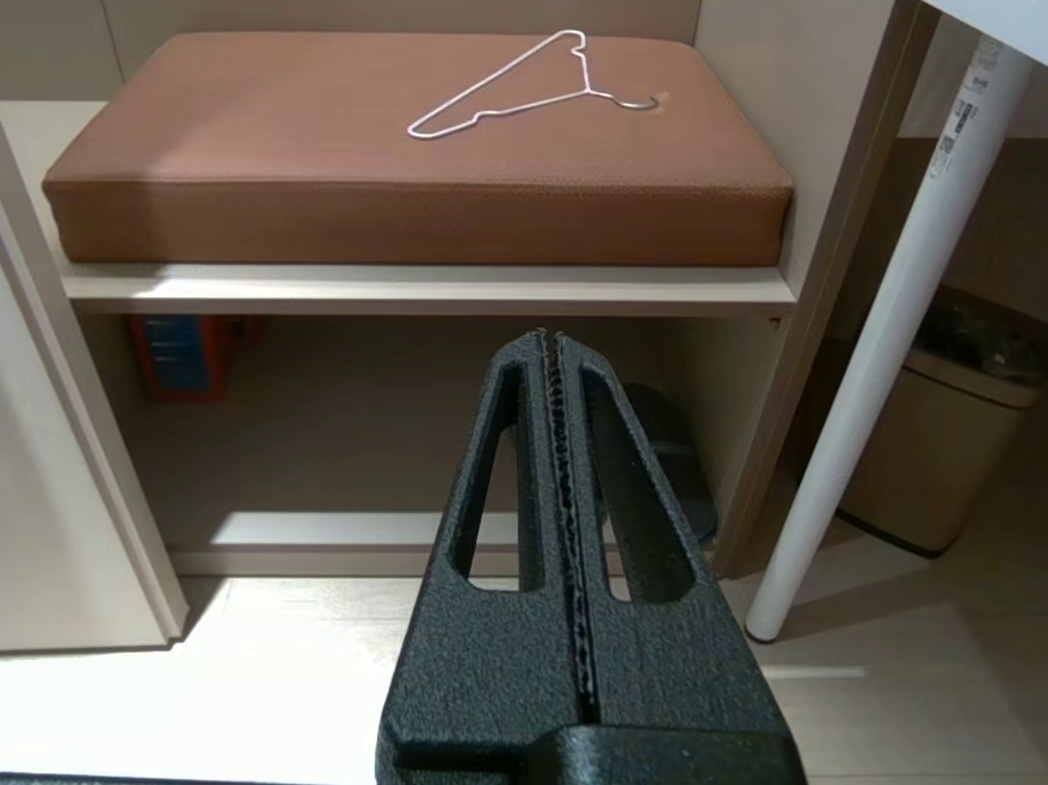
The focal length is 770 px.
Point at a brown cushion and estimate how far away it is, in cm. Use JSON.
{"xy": [248, 161], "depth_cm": 69.0}
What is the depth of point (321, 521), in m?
0.963
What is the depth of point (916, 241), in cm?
56.0
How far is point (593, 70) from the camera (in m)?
0.868
